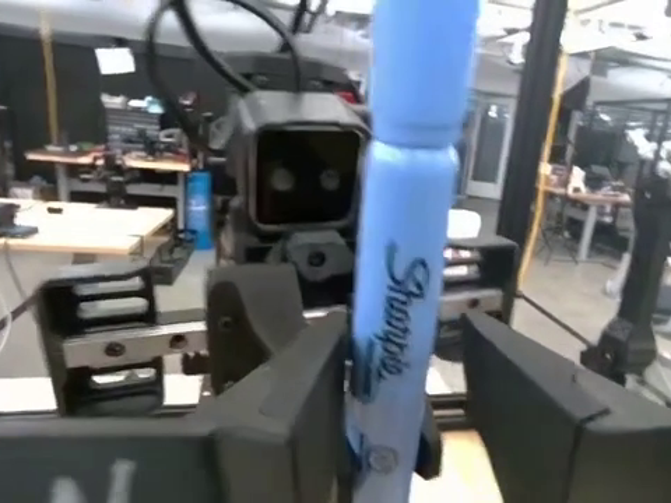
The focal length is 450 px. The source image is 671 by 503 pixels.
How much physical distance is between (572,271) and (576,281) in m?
0.335

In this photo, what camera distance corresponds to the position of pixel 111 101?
411.3cm

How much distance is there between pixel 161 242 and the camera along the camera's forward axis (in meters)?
2.189

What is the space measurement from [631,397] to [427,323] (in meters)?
0.038

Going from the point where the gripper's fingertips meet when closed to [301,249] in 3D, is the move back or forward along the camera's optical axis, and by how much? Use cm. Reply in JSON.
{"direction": "forward", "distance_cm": 6.6}

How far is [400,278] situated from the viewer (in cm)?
8.5

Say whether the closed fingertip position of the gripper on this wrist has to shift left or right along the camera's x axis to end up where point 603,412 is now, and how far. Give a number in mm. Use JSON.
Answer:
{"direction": "right", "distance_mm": 18}

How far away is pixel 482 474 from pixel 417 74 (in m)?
0.650

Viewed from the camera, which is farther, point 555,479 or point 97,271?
point 97,271

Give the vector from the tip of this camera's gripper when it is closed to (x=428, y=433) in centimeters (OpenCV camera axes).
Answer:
(0.6, 2.6, 0.3)

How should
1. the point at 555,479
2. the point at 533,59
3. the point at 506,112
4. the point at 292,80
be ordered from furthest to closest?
the point at 506,112
the point at 533,59
the point at 292,80
the point at 555,479

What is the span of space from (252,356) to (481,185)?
5.069 meters

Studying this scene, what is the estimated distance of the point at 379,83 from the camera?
7.5 centimetres

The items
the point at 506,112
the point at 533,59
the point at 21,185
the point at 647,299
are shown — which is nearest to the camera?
the point at 533,59

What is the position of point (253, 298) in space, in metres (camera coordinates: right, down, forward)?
(-0.026, 0.015, 0.145)

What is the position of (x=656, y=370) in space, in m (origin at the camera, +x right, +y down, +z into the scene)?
(1.899, 0.707, 2.526)

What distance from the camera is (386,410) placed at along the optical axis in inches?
3.81

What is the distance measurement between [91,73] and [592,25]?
15.640 feet

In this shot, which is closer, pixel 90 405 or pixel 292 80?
pixel 90 405

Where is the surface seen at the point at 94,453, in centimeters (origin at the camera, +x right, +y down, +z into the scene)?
(-1.9, 1.6, 3.7)

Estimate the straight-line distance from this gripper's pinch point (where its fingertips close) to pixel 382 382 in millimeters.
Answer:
18

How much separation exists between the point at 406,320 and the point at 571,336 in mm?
3476

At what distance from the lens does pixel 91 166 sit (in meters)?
3.657

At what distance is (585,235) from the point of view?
4.787 m

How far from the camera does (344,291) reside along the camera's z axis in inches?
7.14

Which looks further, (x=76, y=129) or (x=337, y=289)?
(x=76, y=129)

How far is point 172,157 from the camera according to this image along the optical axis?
151.47 inches
